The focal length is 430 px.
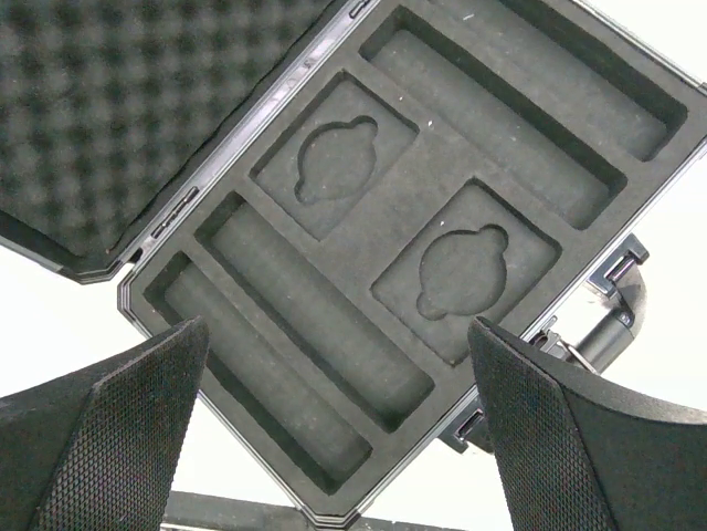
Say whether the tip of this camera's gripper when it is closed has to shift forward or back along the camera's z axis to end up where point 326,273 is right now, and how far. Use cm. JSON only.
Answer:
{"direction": "forward", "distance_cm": 10.7}

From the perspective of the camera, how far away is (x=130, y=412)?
99 millimetres

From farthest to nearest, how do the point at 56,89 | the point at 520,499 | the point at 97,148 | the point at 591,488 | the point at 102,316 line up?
the point at 102,316, the point at 97,148, the point at 56,89, the point at 520,499, the point at 591,488

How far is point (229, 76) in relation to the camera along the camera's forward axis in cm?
26.9

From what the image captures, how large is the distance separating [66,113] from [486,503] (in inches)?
13.84

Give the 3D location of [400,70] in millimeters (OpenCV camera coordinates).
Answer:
(28, -130, 279)

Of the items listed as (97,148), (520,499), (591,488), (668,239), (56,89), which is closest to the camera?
(591,488)

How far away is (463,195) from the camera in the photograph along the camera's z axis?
256 mm

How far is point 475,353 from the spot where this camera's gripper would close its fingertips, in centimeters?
4.7

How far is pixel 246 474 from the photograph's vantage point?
0.310 m

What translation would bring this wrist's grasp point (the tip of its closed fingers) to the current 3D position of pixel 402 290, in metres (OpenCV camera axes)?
(0.034, -0.007, 0.109)

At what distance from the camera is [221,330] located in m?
0.285

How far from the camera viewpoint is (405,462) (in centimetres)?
24.1

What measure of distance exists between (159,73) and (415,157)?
0.524ft

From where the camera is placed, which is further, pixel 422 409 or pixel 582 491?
pixel 422 409

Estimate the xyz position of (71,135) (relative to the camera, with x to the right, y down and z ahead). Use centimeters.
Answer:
(-16.6, -7.9, 24.8)

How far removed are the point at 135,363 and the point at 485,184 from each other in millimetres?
206

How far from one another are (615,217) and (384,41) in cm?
17.7

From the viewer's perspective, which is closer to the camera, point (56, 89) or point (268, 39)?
point (56, 89)

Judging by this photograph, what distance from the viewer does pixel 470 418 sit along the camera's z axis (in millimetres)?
245

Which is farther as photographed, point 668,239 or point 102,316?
point 102,316

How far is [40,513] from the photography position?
0.072 metres

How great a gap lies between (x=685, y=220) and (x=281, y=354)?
273 millimetres

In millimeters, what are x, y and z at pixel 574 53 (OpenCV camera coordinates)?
(134, -133, 263)

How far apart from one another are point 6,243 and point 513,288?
0.289m

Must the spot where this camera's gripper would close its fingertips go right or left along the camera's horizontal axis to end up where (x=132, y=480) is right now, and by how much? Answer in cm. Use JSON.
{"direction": "left", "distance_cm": 4.6}

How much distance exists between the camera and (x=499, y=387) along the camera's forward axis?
4.73 inches
